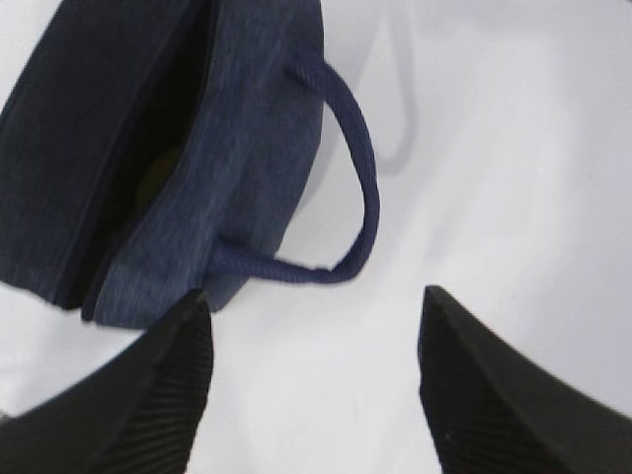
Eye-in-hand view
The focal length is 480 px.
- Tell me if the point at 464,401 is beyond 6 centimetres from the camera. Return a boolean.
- true
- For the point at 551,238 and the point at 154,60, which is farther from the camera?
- the point at 551,238
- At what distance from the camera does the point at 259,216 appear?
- about 26.0 centimetres
